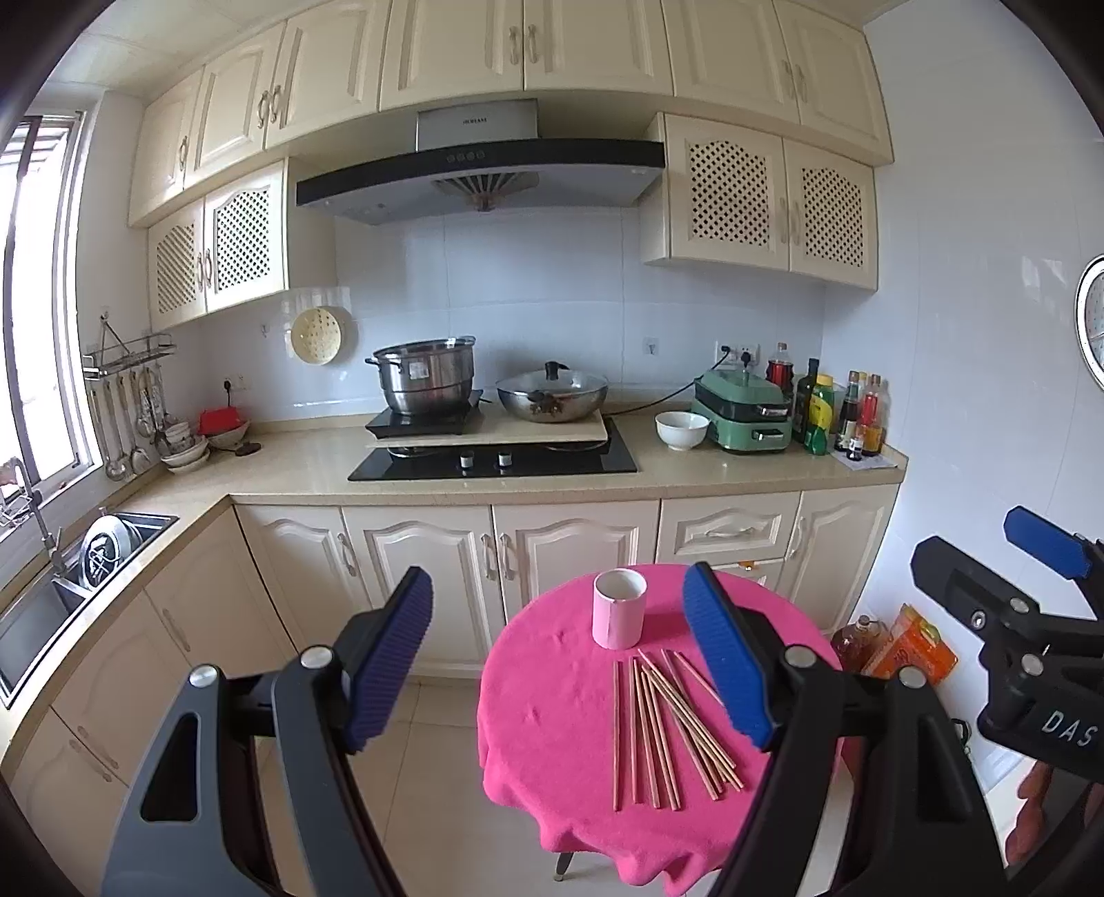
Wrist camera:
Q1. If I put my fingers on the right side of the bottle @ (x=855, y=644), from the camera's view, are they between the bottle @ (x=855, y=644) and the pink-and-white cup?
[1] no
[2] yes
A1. [1]

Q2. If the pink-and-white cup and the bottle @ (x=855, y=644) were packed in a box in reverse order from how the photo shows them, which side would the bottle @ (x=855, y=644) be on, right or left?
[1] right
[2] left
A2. [2]

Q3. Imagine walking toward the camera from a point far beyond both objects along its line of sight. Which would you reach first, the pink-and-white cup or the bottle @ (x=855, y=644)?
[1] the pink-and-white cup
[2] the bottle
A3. [2]

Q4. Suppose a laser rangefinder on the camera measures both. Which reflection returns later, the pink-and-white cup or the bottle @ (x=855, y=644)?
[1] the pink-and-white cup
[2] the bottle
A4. [2]

